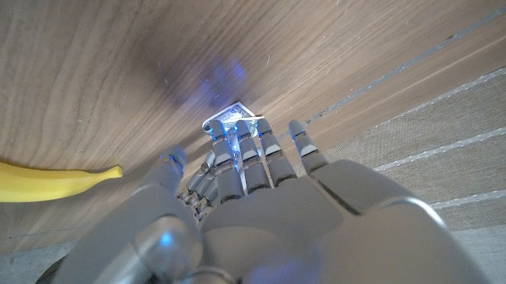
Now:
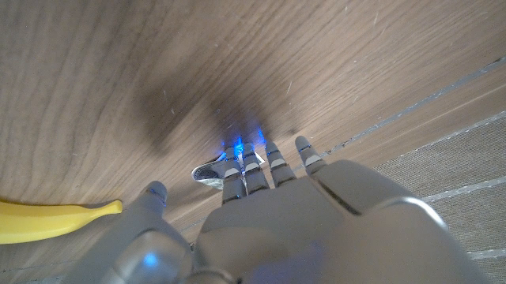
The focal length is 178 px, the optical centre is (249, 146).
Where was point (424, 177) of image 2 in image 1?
[396, 146]
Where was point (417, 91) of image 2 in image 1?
[382, 65]
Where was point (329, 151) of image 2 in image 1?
[308, 121]
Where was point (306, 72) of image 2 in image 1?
[282, 46]
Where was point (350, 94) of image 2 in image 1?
[323, 67]
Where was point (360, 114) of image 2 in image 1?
[333, 86]
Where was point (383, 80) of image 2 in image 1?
[351, 55]
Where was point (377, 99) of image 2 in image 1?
[347, 72]
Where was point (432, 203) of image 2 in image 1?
[397, 166]
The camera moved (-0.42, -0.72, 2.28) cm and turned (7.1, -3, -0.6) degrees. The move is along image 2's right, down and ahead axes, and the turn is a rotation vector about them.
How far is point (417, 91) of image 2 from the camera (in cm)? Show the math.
Same point in image 1: (382, 65)
Lens distortion: small, but non-square pixels can throw off triangulation
Depth: about 15.5 cm
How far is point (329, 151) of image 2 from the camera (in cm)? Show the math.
Same point in image 1: (308, 121)
Lens distortion: small
Corrected for the turn = (308, 121) rotated by (-7.1, 3, 0.6) degrees = (318, 144)
Parallax in x = 318 - 329 = -11 px
Pixels from centre = 318 - 249 = 69 px
Depth = (focal length * move right - pixels from centre * move ahead) / parallax = (178 * (-0.42) - 69 * 2.28) / (-11) = (-74.76 - 157.32) / (-11) = -232.08 / (-11) = 21.1 cm
